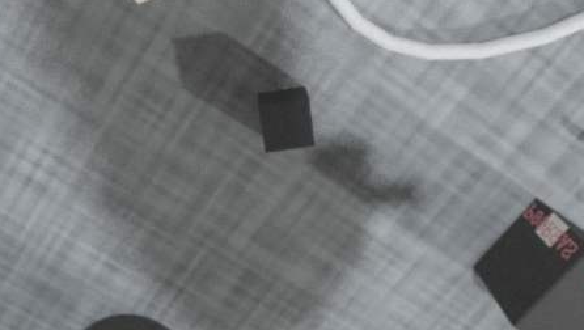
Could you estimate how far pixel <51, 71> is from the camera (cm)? ~24.8 centimetres
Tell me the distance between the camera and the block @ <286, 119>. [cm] ~24.0 centimetres
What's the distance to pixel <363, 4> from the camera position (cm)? ~24.6 centimetres
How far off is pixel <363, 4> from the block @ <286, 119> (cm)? ~5.6 centimetres
